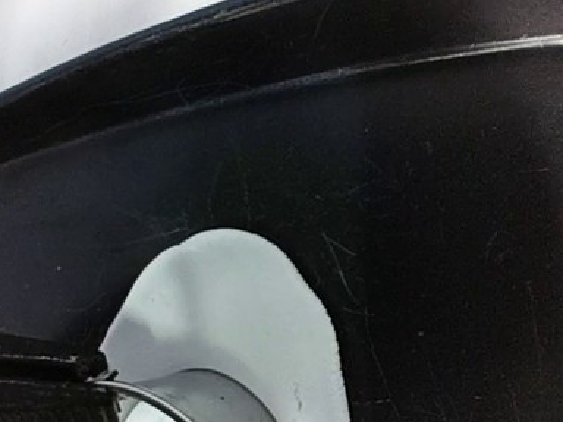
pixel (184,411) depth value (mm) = 108
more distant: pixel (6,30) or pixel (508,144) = pixel (6,30)
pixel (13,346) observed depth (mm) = 95
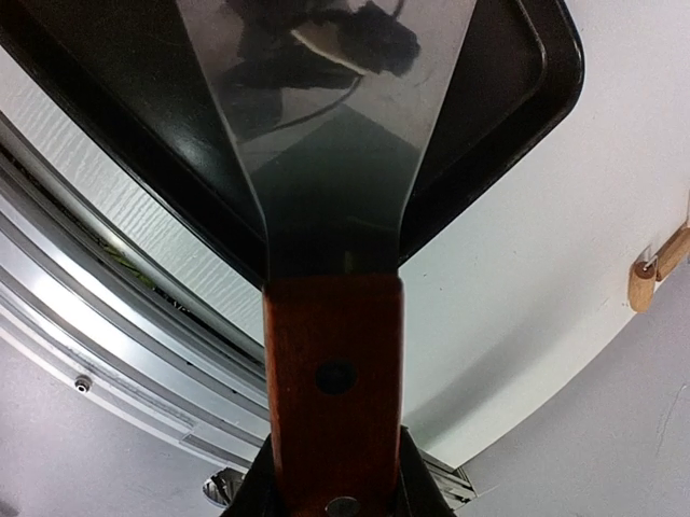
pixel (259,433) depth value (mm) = 255
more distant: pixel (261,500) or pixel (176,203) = pixel (176,203)
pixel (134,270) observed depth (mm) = 189
